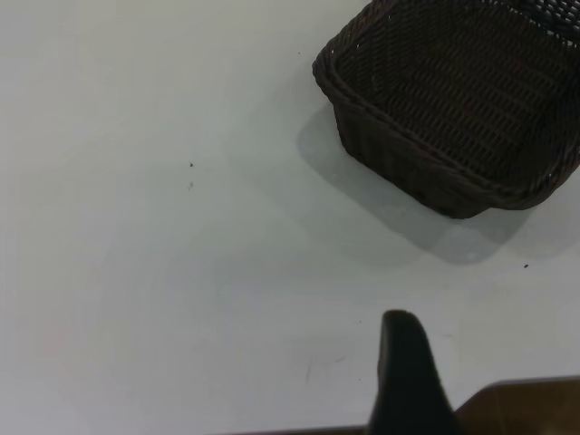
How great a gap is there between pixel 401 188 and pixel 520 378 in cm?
17.7

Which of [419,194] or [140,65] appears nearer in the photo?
[419,194]

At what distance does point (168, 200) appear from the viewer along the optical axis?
0.488m

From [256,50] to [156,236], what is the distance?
22.1cm

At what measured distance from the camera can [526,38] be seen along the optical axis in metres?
0.549

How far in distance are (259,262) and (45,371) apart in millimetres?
182

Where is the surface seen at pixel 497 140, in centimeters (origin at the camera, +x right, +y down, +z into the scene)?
(17.9, -7.5, 49.7)

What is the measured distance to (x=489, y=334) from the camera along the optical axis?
43.4 cm

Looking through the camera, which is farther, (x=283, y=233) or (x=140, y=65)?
(x=140, y=65)

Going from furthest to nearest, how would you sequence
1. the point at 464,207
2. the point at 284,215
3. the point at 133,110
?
1. the point at 133,110
2. the point at 284,215
3. the point at 464,207

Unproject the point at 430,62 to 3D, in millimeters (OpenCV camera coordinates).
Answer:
(128, -154, 533)

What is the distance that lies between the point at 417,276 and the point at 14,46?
1.496ft

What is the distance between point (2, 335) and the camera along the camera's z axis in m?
0.437

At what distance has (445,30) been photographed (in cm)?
54.7

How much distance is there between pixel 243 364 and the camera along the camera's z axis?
1.395 feet

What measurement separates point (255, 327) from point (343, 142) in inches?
7.20

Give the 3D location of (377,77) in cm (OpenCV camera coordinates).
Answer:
(7.2, -13.0, 49.4)

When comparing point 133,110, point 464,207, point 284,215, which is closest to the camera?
point 464,207

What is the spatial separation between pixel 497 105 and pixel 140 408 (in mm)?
400

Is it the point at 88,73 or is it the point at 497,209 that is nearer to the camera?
the point at 497,209

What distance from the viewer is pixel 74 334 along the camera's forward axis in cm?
43.7

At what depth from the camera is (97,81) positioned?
1.792ft

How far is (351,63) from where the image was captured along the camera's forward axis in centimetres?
44.8
